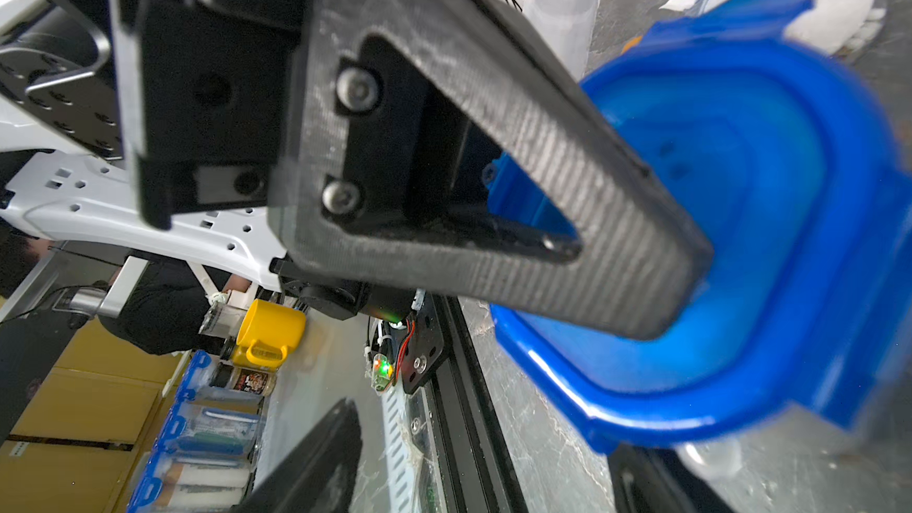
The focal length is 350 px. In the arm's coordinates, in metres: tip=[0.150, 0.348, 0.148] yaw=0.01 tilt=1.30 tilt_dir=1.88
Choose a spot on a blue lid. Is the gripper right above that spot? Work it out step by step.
Blue lid: at (759, 130)
Going straight down, the gripper lands at: (698, 468)
Gap right in the image ≈ 0.081 m
Gap up in the image ≈ 0.026 m
Image right, in the arm's axes = (cos(yaw), sin(yaw)) = (cos(0.01), sin(0.01)) = (1.000, 0.010)
Image up, in the arm's axes = (-sin(yaw), cos(yaw)) = (-0.010, 1.000)
Move = gap right · image right + gap up · image up = 0.081 · (1.000, 0.010) + 0.026 · (-0.010, 1.000) = (0.081, 0.027) m
Target = tip + move = (0.150, 0.348) + (0.081, 0.027) = (0.231, 0.375) m
Length of the move = √(0.081² + 0.027²) = 0.085 m
Lined up (within 0.02 m)? 0.085 ≥ 0.02, so no
